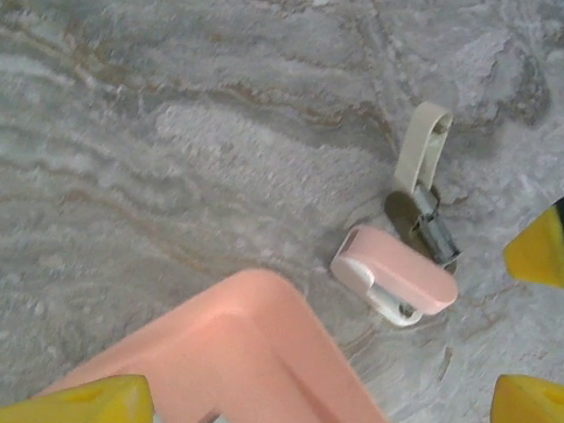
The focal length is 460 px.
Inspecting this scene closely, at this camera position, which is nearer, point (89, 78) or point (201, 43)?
point (89, 78)

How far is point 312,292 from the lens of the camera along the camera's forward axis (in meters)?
0.254

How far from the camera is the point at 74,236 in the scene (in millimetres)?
218

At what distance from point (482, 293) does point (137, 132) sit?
0.244m

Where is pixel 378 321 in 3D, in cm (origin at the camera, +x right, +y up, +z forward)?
(5.7, -6.5, 26.4)

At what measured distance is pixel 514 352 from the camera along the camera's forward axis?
29.7cm

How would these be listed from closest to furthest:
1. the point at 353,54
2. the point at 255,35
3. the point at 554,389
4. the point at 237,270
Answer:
the point at 554,389
the point at 237,270
the point at 255,35
the point at 353,54

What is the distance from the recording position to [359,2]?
1.249 feet

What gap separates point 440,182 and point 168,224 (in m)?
0.201

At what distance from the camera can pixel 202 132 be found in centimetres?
26.8

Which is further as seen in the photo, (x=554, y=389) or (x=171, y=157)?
(x=171, y=157)

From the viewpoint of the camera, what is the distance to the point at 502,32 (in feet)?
1.525

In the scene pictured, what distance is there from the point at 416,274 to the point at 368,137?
120 mm

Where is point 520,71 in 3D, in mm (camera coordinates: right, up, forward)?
(239, 141, 447)

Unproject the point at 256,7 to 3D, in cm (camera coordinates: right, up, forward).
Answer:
(-1.8, 14.3, 32.8)

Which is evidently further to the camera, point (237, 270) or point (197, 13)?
point (197, 13)

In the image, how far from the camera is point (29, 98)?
23.6 cm

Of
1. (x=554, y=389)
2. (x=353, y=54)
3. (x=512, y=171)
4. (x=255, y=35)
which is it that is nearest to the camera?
(x=554, y=389)

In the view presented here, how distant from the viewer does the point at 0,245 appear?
0.670ft

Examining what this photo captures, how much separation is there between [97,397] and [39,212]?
16.1 cm

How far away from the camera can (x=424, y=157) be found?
0.878 feet

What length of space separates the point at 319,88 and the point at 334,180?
0.237ft

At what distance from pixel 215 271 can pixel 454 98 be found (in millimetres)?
265
